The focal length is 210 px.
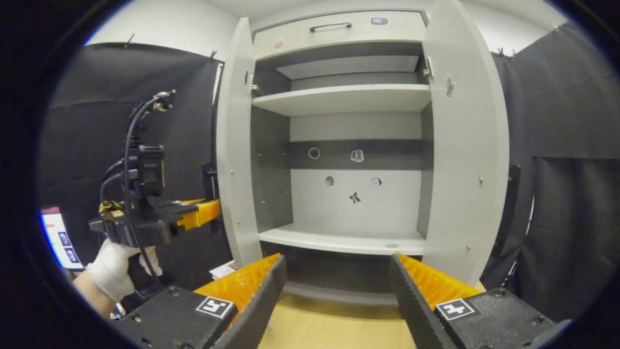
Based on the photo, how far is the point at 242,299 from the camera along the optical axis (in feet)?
0.276

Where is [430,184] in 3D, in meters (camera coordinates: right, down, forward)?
(0.327, 0.028, 0.486)

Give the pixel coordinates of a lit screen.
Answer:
(57, 238)

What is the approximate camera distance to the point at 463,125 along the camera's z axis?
0.218m

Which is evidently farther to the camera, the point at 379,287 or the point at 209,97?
the point at 209,97

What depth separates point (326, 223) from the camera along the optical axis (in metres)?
0.867

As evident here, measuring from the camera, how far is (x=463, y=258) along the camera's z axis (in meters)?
0.192

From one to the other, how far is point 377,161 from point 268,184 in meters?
0.419

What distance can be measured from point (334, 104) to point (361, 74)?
243 mm

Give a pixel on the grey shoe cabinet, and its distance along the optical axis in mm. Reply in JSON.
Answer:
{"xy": [346, 98], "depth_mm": 522}

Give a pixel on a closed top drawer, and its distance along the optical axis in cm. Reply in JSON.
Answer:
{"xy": [329, 27], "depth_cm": 42.9}

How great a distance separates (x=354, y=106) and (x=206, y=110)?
0.889 m

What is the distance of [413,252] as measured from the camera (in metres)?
0.446

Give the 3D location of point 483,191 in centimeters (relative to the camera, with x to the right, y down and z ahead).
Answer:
(19.2, 2.1, 16.6)

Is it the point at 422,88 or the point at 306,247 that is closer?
the point at 422,88

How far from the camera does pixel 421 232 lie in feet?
1.952

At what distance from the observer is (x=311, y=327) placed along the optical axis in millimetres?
535

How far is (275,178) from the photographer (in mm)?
749

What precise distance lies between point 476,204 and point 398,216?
1.995 ft
